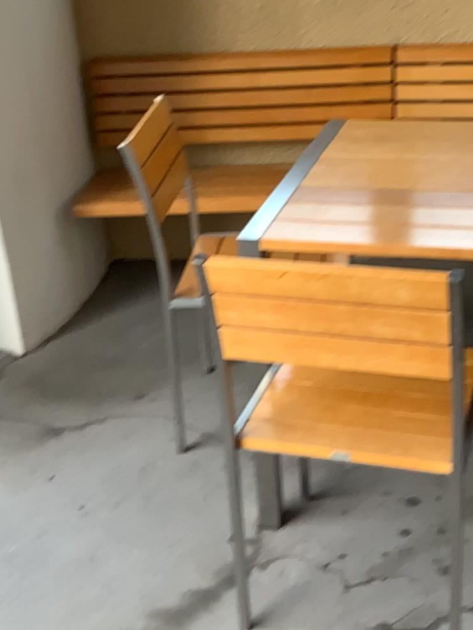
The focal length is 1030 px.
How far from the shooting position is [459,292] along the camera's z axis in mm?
1631

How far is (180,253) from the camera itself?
2680 mm

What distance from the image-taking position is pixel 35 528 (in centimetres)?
251

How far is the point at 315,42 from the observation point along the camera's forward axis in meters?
3.49

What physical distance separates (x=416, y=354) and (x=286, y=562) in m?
0.82

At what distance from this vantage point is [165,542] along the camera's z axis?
242cm

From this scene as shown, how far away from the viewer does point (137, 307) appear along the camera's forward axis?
368cm

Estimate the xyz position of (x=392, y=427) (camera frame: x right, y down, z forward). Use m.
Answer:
(0.30, 0.21, 1.96)

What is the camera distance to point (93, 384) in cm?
314

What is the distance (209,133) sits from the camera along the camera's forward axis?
11.9 ft

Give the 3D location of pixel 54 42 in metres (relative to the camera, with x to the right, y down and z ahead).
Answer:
(-0.63, -0.94, 3.56)

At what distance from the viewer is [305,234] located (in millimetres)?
2129

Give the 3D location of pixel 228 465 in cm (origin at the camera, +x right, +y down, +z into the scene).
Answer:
(-2, 31, 211)
